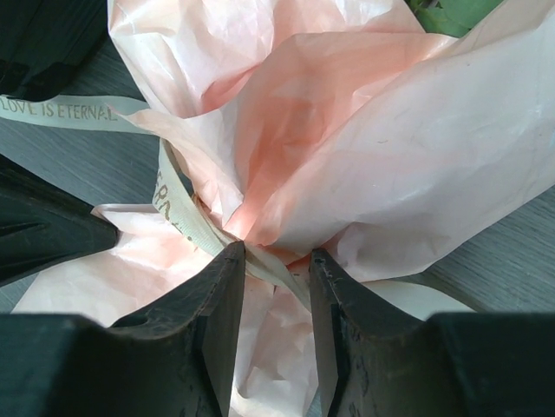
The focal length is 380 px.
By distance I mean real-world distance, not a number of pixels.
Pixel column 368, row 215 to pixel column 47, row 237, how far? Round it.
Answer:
15 centimeters
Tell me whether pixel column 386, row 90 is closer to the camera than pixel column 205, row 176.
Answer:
yes
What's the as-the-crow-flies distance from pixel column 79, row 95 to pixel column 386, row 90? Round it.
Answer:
25 centimeters
